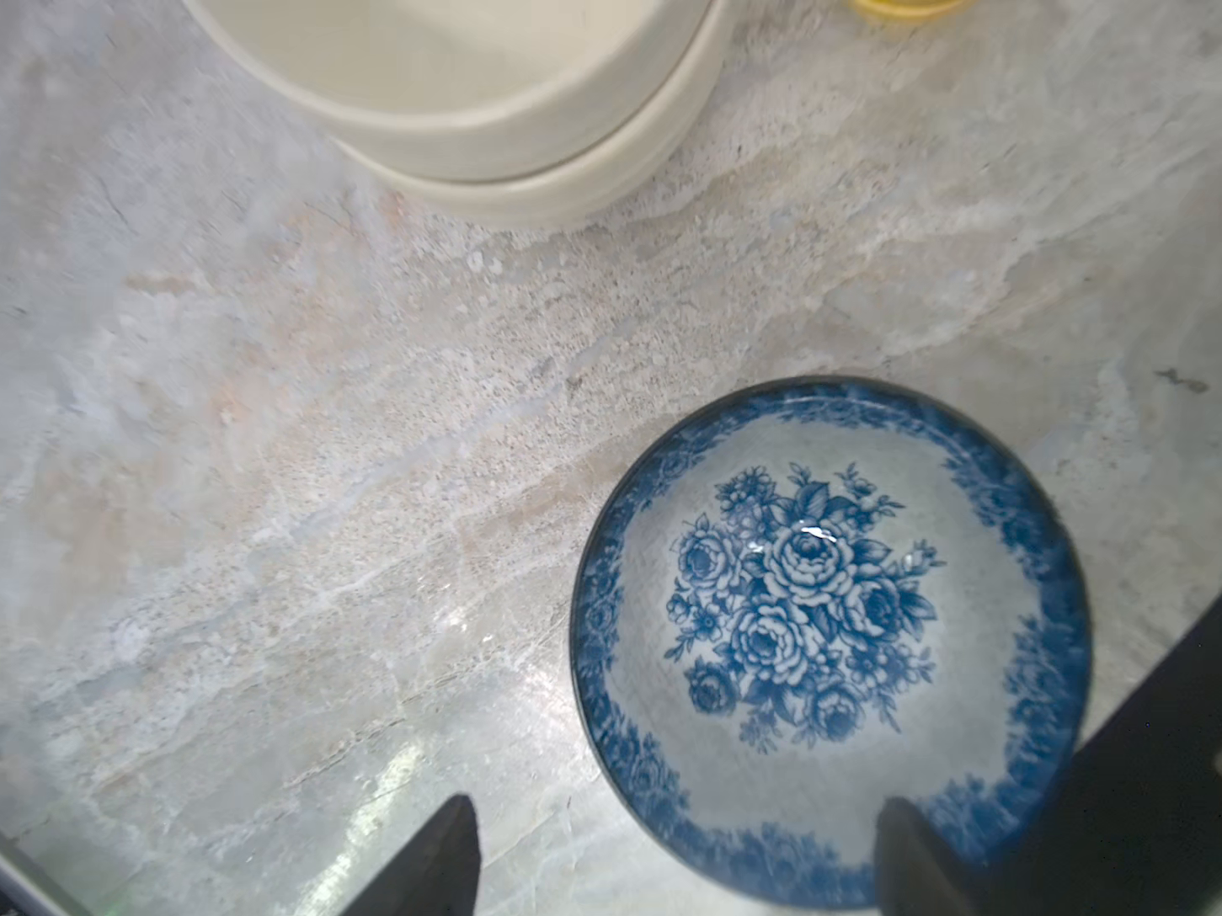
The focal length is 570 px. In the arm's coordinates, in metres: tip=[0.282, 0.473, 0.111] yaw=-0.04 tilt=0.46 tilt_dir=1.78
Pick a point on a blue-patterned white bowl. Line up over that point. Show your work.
Blue-patterned white bowl: pixel (829, 629)
Spot straight below the gripper: (701, 674)
Error right in the picture ≈ 0.040 m
Error up in the picture ≈ 0.012 m
Picture right, in the arm's axes = (cos(yaw), sin(yaw)) = (cos(-0.04), sin(-0.04)) = (0.999, -0.040)
Picture up, in the arm's axes = (-sin(yaw), cos(yaw)) = (0.040, 0.999)
Move = error right · picture right + error up · picture up = 0.040 · (0.999, -0.040) + 0.012 · (0.040, 0.999) = (0.040, 0.010) m
Target = tip + move = (0.282, 0.473) + (0.040, 0.010) = (0.322, 0.483) m
Length of the move = √(0.040² + 0.010²) = 0.041 m
Lined up before moving (within 0.02 m)? 0.041 ≥ 0.02, so no
